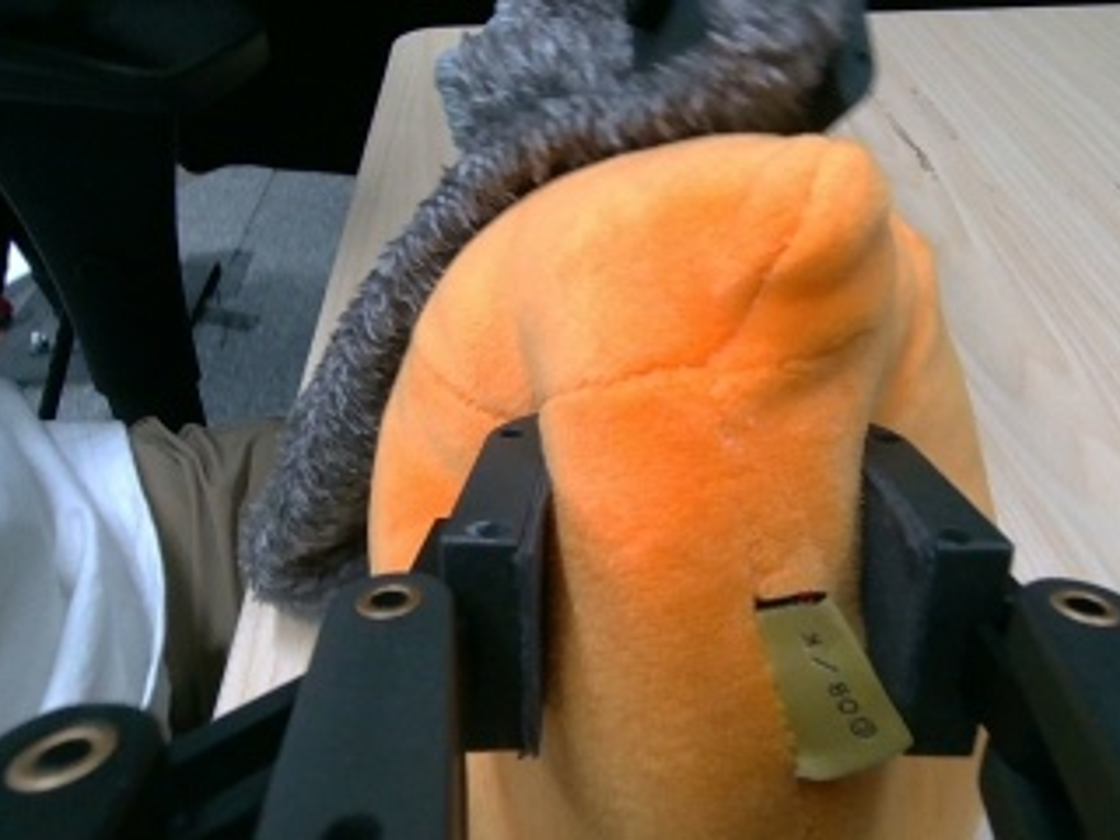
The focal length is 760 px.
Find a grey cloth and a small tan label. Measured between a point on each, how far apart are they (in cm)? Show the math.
Grey cloth: at (558, 99), depth ≈ 12.5 cm
Small tan label: at (845, 719), depth ≈ 7.3 cm
Difference in the image plane ≈ 8.8 cm
Depth difference = 12.5 - 7.3 = 5.2 cm
Straight-line distance = sqrt(difference in the image plane^2 + depth difference^2) = sqrt(8.8^2 + 5.2^2) = 10.2 cm
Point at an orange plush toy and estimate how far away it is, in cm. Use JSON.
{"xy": [691, 306], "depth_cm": 8.2}
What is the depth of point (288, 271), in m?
1.415
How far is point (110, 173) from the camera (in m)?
0.380
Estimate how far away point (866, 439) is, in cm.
9.2
